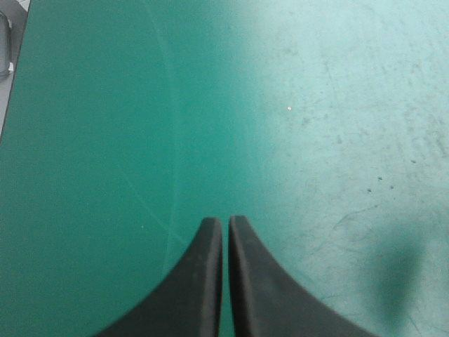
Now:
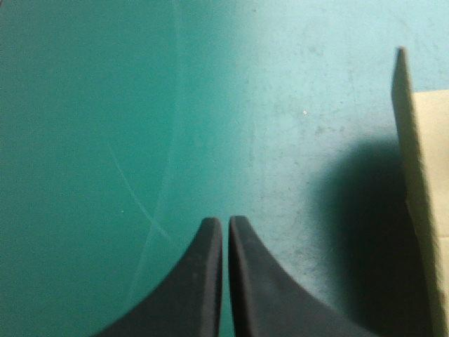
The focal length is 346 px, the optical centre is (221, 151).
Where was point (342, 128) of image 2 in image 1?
[326, 115]
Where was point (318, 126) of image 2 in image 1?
[304, 118]
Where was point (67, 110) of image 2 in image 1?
[82, 148]
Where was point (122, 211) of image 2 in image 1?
[141, 226]
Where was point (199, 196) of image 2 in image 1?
[206, 201]
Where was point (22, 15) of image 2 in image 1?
[32, 74]
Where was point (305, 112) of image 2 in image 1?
[289, 108]
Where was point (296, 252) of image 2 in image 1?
[300, 235]
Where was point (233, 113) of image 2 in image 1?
[225, 121]
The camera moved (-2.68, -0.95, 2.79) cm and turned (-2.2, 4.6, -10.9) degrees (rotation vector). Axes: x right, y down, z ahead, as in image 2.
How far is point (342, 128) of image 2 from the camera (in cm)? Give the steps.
Match in image 1: (326, 115)
Lens distortion: small
With the camera's turn undone = (326, 115) rotated by (2.2, -4.6, 10.9) degrees = (303, 120)
Disparity in x = 303 - 342 = -39 px
Pixels from centre = 303 - 221 = 82 px
Depth = (focal length · move right - pixels from centre · move ahead) / disparity = (346 · (-2.68) - 82 · 2.79) / (-39) = (-927.28 - 228.78) / (-39) = -1156.06 / (-39) = 29.6 cm
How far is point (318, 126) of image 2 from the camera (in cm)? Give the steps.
Match in image 1: (304, 118)
Lens distortion: small
With the camera's turn undone = (304, 118) rotated by (2.2, -4.6, 10.9) degrees = (281, 119)
Disparity in x = 281 - 318 = -37 px
Pixels from centre = 281 - 221 = 60 px
Depth = (focal length · move right - pixels from centre · move ahead) / disparity = (346 · (-2.68) - 60 · 2.79) / (-37) = (-927.28 - 167.4) / (-37) = -1094.68 / (-37) = 29.6 cm
